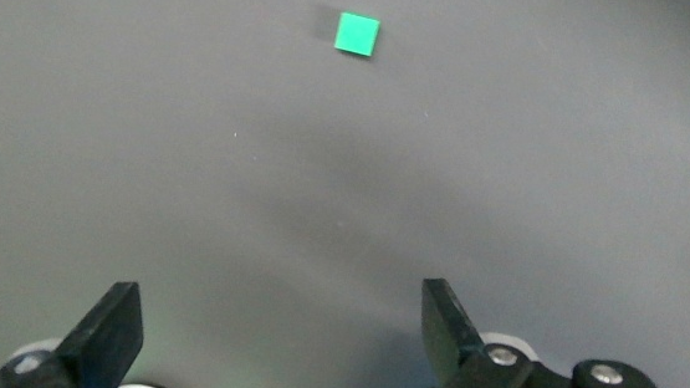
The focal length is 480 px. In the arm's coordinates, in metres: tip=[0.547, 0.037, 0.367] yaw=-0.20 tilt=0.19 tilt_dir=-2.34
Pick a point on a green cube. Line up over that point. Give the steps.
Green cube: at (357, 35)
Where the gripper would land: (338, 103)
Gap right in the picture ≈ 0.021 m
Gap up in the picture ≈ 0.074 m
Picture right, in the arm's axes = (cos(yaw), sin(yaw)) = (cos(-0.20), sin(-0.20)) = (0.980, -0.199)
Picture up, in the arm's axes = (-sin(yaw), cos(yaw)) = (0.199, 0.980)
Move = gap right × picture right + gap up × picture up = 0.021 × (0.980, -0.199) + 0.074 × (0.199, 0.980) = (0.035, 0.068) m
Goal = tip + move = (0.547, 0.037) + (0.035, 0.068) = (0.582, 0.105) m
Length of the move = √(0.035² + 0.068²) = 0.076 m
Already lined up (within 0.02 m)? 0.076 ≥ 0.02, so no
